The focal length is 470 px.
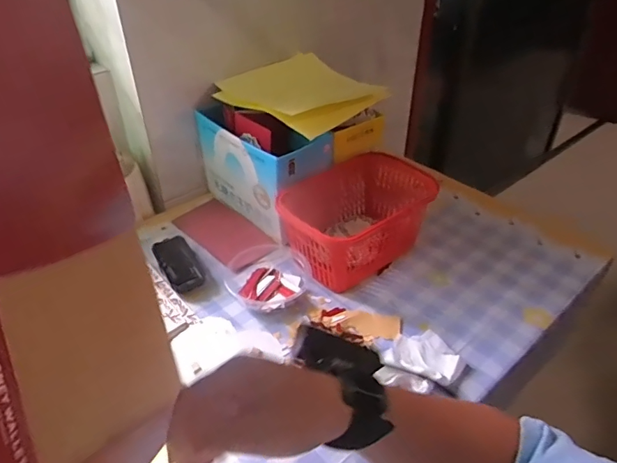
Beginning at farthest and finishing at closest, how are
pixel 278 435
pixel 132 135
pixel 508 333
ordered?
pixel 132 135, pixel 508 333, pixel 278 435

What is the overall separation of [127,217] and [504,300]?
49.9cm

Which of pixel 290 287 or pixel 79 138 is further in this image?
pixel 290 287

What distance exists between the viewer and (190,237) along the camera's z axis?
29.87 inches

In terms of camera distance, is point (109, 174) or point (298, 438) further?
point (109, 174)

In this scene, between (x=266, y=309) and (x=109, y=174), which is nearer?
(x=109, y=174)

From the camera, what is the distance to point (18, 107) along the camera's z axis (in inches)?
14.66

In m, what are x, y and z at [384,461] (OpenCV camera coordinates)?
(0.060, 0.182, 0.375)

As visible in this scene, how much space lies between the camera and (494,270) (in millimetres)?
698

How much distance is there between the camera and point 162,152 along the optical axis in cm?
77.1

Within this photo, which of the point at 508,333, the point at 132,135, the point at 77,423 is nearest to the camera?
the point at 77,423

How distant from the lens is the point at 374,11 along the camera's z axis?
168.4cm

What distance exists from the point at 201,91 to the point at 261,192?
8.48 inches

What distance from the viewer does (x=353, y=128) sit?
72.7 centimetres

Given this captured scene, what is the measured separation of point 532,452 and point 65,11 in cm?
55.0

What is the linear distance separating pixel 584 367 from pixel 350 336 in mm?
1350

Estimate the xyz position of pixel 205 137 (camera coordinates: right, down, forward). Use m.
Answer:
(-0.176, -0.161, 0.796)

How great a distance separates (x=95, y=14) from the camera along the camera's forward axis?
0.697 m

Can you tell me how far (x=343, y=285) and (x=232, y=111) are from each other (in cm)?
32.1

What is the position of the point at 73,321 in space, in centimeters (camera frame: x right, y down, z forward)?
(-19.5, 7.4, 39.1)

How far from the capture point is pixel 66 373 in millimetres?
378

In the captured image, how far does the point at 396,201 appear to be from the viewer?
77.0 cm

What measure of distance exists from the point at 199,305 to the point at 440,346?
0.320 m
